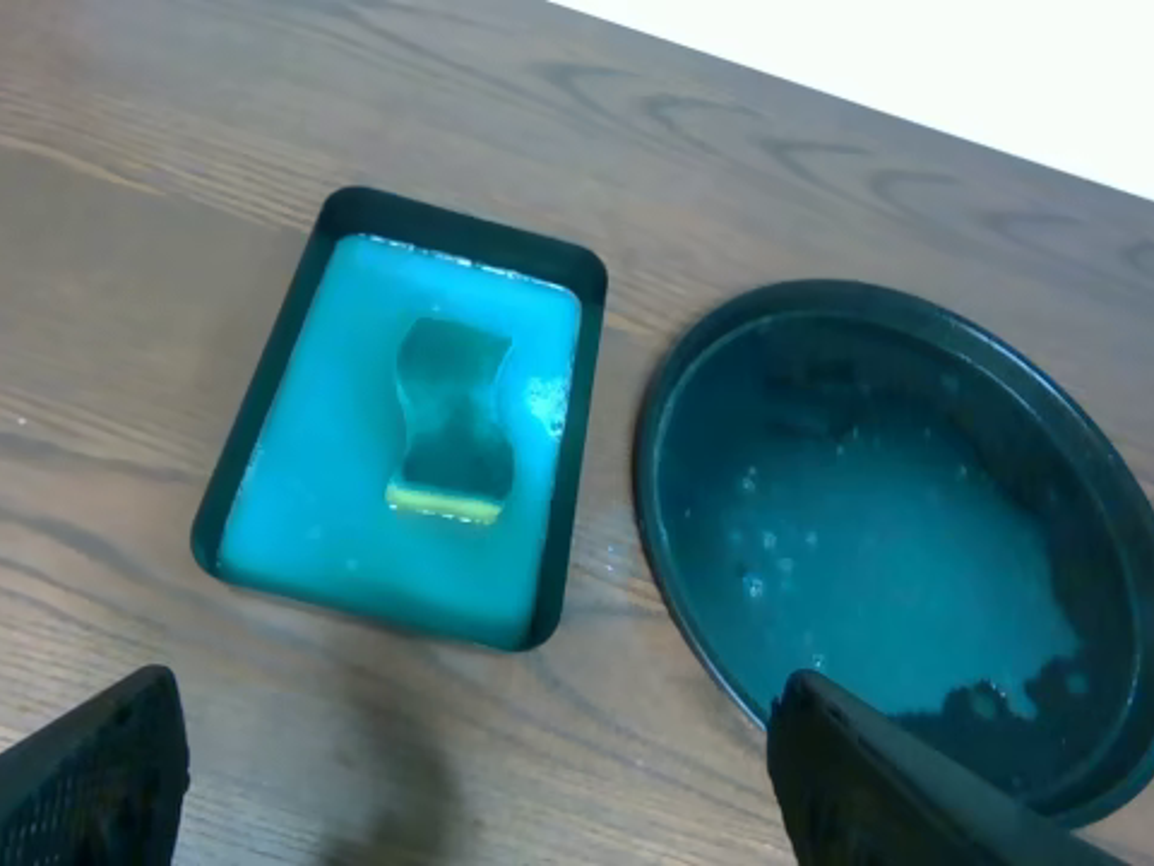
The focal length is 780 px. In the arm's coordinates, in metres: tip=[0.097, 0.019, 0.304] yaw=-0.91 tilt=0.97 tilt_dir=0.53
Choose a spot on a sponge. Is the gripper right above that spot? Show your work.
Sponge: pixel (450, 482)
Going straight down, the gripper lands at: (352, 823)
Gap right in the image: about 0.038 m
Gap up in the image: about 0.166 m
Image right, in the arm's axes = (cos(yaw), sin(yaw)) = (cos(-0.91), sin(-0.91)) = (0.614, -0.790)
Image up, in the arm's axes = (-sin(yaw), cos(yaw)) = (0.790, 0.614)
Move = gap right * image right + gap up * image up = 0.038 * (0.614, -0.790) + 0.166 * (0.790, 0.614) = (0.154, 0.072) m
New position = tip + move = (0.097, 0.019) + (0.154, 0.072) = (0.251, 0.091) m
Length of the move = sqrt(0.154^2 + 0.072^2) = 0.170 m
Lined up (within 0.02 m)? 0.170 >= 0.02, so no
